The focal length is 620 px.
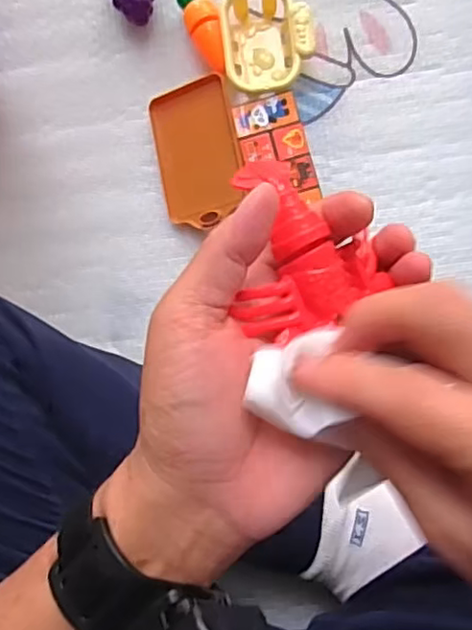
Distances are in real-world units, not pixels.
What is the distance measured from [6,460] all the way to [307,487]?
22.6cm

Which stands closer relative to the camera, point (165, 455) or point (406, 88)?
point (165, 455)

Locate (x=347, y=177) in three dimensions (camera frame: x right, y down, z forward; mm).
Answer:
(101, -122, 561)

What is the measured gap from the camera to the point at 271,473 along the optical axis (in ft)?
0.792

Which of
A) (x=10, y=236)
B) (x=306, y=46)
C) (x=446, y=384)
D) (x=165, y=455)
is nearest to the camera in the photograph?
(x=446, y=384)

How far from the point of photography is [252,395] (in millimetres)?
224

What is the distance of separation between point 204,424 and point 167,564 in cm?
6.2

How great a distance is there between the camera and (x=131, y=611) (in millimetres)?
237

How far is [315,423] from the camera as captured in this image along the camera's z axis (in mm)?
227

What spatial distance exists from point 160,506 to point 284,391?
2.59 inches

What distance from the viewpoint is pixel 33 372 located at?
0.414m

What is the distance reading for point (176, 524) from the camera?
23.7cm

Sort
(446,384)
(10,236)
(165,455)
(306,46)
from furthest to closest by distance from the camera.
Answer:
(10,236) → (306,46) → (165,455) → (446,384)

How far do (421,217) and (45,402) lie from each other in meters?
0.358

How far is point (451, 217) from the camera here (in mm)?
554

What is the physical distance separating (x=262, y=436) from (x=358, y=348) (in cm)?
5.2

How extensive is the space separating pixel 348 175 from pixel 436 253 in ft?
0.346

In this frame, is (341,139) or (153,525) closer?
(153,525)

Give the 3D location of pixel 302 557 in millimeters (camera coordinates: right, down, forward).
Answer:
(54, 196, 489)

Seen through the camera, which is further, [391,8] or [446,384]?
[391,8]

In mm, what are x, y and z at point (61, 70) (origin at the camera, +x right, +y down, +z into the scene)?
(-163, -228, 597)

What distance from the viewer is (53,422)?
41.5 centimetres

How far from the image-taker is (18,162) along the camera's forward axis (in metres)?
0.591
